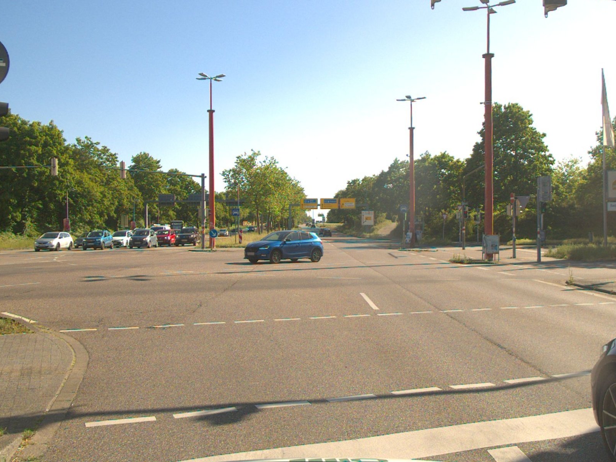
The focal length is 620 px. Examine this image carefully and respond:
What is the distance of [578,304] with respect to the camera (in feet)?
44.0

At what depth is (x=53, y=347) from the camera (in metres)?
8.24

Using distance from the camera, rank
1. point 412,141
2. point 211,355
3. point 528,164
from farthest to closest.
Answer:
point 528,164, point 412,141, point 211,355

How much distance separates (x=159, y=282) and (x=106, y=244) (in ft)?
112

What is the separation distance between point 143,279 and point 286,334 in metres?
10.7

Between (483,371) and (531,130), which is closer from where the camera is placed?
(483,371)

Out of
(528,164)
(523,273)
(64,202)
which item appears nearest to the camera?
(523,273)

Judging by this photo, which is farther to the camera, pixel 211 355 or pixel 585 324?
pixel 585 324

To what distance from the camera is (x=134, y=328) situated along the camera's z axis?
10.0 meters

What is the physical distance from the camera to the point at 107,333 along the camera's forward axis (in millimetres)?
9400

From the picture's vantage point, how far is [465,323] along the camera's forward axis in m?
10.7

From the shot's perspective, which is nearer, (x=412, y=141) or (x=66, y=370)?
(x=66, y=370)

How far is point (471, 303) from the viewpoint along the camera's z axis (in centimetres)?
1345

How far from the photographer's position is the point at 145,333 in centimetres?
946

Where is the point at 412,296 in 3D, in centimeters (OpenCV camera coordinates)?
(248, 147, 1470)

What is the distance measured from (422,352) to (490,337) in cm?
175

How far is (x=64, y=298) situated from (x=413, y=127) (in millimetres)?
44867

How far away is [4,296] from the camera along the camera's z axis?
47.2 feet

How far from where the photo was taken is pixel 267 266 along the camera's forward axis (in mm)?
25646

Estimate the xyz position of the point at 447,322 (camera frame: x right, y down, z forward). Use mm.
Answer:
(2408, 1496, 10708)

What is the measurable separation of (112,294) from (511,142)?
56975 mm

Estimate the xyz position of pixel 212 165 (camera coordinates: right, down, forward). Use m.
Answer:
(-7.33, -4.78, 47.84)

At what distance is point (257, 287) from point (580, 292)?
8258mm
